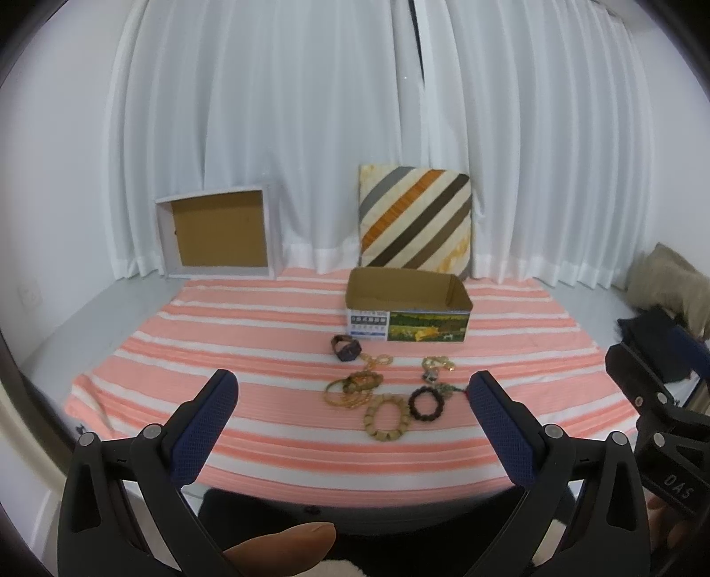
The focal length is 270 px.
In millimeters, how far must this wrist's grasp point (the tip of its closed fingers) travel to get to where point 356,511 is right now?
286

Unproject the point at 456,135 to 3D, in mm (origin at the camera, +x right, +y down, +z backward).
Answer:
(353, -535, -771)

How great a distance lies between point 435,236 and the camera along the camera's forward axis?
842 millimetres

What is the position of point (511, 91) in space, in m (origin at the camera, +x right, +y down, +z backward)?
(0.526, -0.666, -0.602)

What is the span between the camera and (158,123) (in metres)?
0.658

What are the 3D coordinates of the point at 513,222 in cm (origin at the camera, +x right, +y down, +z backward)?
(55.9, -24.5, -81.0)

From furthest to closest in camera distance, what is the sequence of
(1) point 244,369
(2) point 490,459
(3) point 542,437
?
(1) point 244,369 > (2) point 490,459 > (3) point 542,437

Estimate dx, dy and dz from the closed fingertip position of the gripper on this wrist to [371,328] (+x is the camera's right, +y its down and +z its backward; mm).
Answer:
(41, 42, -455)

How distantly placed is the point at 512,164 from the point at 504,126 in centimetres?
13.5

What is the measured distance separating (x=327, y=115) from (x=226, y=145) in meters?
0.360

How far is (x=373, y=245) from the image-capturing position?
0.871 metres

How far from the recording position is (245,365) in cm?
51.2

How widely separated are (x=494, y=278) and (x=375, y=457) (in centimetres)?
79.6

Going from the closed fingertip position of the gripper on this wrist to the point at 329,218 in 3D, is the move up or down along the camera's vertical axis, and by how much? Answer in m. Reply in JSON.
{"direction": "up", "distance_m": 0.273}

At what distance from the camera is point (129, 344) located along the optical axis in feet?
1.695

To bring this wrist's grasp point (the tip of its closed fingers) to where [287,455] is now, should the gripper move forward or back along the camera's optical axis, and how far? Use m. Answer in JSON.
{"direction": "forward", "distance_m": 0.209}

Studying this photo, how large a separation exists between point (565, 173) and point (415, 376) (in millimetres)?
947

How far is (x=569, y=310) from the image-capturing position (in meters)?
0.733

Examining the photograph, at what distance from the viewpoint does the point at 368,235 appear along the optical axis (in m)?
0.872

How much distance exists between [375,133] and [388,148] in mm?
69

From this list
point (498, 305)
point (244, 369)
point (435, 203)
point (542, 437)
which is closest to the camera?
point (542, 437)

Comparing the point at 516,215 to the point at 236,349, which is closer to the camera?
the point at 236,349

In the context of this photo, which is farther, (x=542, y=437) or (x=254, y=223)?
(x=254, y=223)

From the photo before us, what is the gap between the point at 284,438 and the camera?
367 millimetres

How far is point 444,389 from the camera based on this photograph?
1.523ft

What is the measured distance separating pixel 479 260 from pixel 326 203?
0.567 m

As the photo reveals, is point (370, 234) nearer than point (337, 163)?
No
